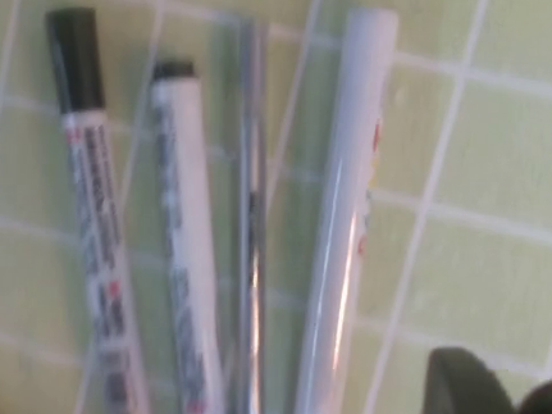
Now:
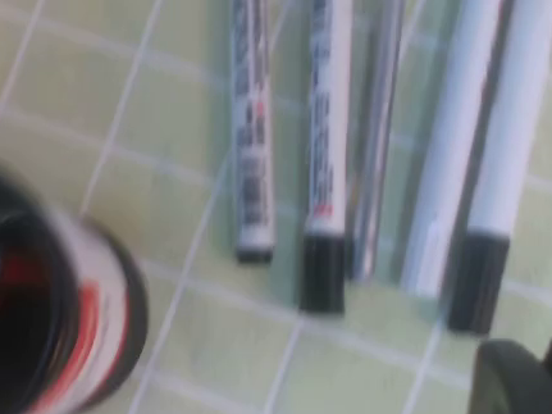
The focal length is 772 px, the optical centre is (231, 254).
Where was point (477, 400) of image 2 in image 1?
on the gripper
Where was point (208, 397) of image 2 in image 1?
out of view
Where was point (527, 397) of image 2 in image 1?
on the gripper
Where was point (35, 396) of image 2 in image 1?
out of view
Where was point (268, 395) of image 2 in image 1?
out of view
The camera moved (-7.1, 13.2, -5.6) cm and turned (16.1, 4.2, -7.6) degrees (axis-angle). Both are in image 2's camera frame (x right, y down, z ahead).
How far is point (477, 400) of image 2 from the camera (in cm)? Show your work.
In image 1: it moves with the camera, so can't triangulate
Depth by eye ≈ 11.4 cm
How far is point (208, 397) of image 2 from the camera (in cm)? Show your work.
In image 1: out of view, so can't triangulate
Depth by eye ≈ 29.3 cm
